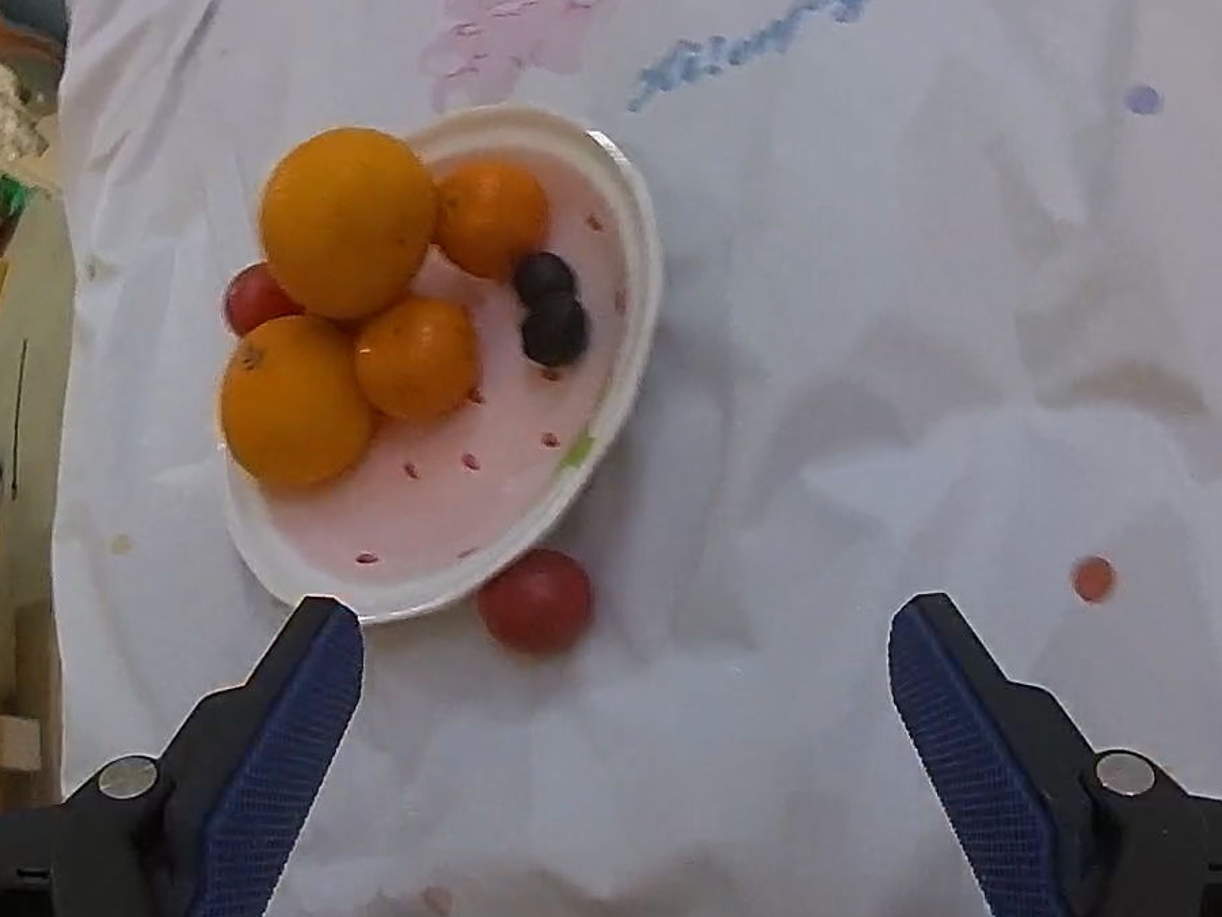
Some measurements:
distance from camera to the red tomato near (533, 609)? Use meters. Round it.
0.23 meters.
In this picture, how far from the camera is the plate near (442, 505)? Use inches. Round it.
11 inches.
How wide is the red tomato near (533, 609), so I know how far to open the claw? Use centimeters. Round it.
3 centimeters.
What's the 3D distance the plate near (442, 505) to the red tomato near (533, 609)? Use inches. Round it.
3 inches.
